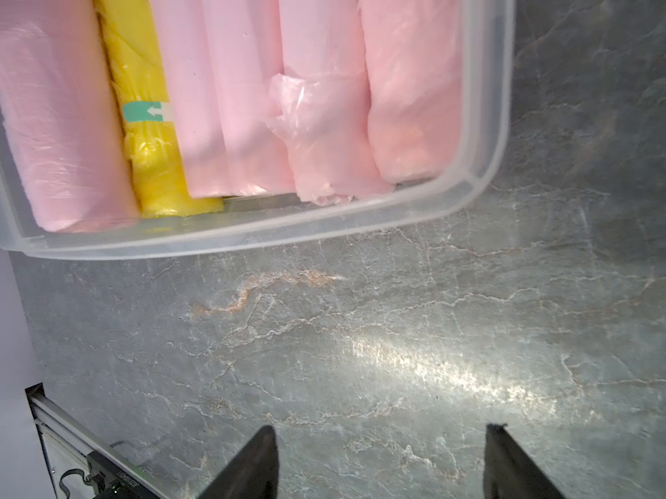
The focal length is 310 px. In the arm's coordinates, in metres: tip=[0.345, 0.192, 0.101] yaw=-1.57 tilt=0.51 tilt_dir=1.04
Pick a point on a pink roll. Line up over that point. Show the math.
Pink roll: at (38, 37)
Going straight down, the gripper lands at: (447, 336)
Error right in the picture: about -0.187 m
Error up in the picture: about 0.139 m
Picture right, in the arm's axes = (cos(yaw), sin(yaw)) = (cos(-1.57), sin(-1.57)) = (0.001, -1.000)
Picture up, in the arm's axes = (-sin(yaw), cos(yaw)) = (1.000, 0.001)
Move = error right * picture right + error up * picture up = -0.187 * (0.001, -1.000) + 0.139 * (1.000, 0.001) = (0.139, 0.187) m
Target = tip + move = (0.345, 0.192) + (0.139, 0.187) = (0.484, 0.379) m
Length of the move = sqrt(0.139^2 + 0.187^2) = 0.233 m
Lined up before moving (within 0.02 m)? 0.233 >= 0.02, so no
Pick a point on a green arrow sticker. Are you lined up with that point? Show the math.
Green arrow sticker: at (136, 110)
Going straight down, the gripper lands at: (447, 336)
Error right in the picture: about -0.172 m
Error up in the picture: about 0.114 m
Picture right, in the arm's axes = (cos(yaw), sin(yaw)) = (cos(-1.57), sin(-1.57)) = (0.001, -1.000)
Picture up, in the arm's axes = (-sin(yaw), cos(yaw)) = (1.000, 0.001)
Move = error right * picture right + error up * picture up = -0.172 * (0.001, -1.000) + 0.114 * (1.000, 0.001) = (0.114, 0.172) m
Target = tip + move = (0.345, 0.192) + (0.114, 0.172) = (0.459, 0.364) m
Length of the move = sqrt(0.114^2 + 0.172^2) = 0.206 m
Lined up (within 0.02 m)? 0.206 >= 0.02, so no
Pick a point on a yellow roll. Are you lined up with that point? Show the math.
Yellow roll: at (127, 20)
Going straight down, the gripper lands at: (447, 336)
Error right in the picture: about -0.172 m
Error up in the picture: about 0.157 m
Picture right, in the arm's axes = (cos(yaw), sin(yaw)) = (cos(-1.57), sin(-1.57)) = (0.001, -1.000)
Picture up, in the arm's axes = (-sin(yaw), cos(yaw)) = (1.000, 0.001)
Move = error right * picture right + error up * picture up = -0.172 * (0.001, -1.000) + 0.157 * (1.000, 0.001) = (0.157, 0.172) m
Target = tip + move = (0.345, 0.192) + (0.157, 0.172) = (0.502, 0.364) m
Length of the move = sqrt(0.157^2 + 0.172^2) = 0.233 m
Lined up (within 0.02 m)? 0.233 >= 0.02, so no
